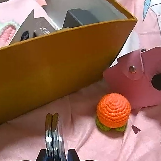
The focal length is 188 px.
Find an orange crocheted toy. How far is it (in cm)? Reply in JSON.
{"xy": [113, 112], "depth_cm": 21.1}
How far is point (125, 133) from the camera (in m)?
0.228
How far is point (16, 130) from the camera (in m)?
0.212
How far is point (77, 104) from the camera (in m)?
0.248
